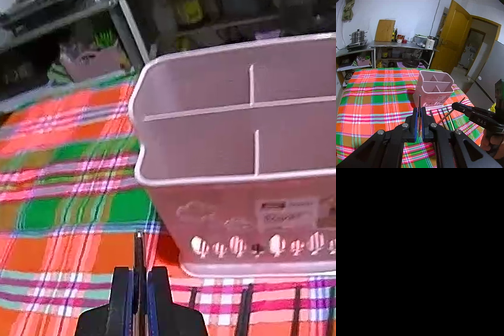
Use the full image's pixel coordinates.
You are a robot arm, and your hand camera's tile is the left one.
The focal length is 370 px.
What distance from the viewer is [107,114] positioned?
514 mm

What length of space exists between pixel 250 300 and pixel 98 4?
1.091 metres

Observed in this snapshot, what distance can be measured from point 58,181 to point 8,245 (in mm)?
95

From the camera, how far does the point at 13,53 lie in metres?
1.360

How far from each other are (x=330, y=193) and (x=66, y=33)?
4.273 feet

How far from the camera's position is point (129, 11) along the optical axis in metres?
1.130

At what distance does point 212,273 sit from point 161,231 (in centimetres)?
6.5

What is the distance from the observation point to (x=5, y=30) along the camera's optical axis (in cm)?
129.8

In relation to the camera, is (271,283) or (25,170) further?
(25,170)

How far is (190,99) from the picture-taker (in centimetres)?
27.0

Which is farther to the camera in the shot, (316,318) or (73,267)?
(73,267)

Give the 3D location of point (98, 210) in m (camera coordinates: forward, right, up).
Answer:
(0.355, -0.068, -0.042)

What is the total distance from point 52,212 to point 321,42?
11.93 inches

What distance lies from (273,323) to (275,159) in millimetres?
112

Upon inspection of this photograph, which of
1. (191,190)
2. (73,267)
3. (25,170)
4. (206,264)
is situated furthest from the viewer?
(25,170)

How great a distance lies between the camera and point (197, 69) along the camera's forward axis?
0.835 ft

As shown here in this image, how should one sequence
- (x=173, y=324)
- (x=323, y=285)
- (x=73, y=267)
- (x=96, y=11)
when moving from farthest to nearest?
(x=96, y=11), (x=73, y=267), (x=323, y=285), (x=173, y=324)

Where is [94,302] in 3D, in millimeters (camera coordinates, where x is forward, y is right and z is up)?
(282, -59, -110)

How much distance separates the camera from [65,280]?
307 mm

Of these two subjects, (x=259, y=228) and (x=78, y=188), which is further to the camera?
(x=78, y=188)

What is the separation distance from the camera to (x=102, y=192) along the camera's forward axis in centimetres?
37.5

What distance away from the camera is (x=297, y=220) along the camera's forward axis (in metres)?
0.213

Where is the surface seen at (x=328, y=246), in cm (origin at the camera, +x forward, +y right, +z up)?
(23.0, 11.1, -5.2)
